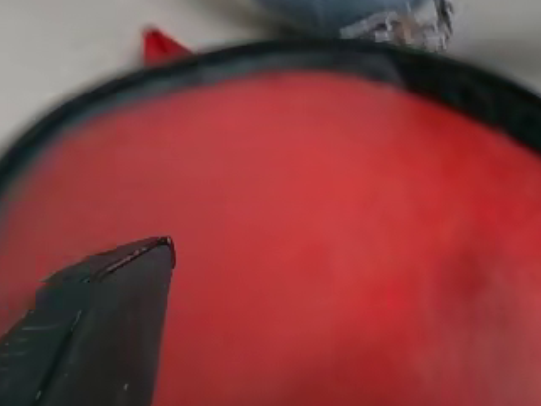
What's the depth to the spot at <0, 171>? Measure in cm.

About 13.4 cm

Tell me which of the spot at <36, 398> and the spot at <234, 349> is more distant from the lens.

The spot at <234, 349>

Give me the depth of the spot at <105, 115>. Measure in cm.

About 14.3 cm

So how far away from us is the spot at <301, 401> in this picture? Measure in cm.

About 11.3 cm

Which one is deeper in the image, the spot at <428, 364> or the spot at <24, 400>?

The spot at <428, 364>

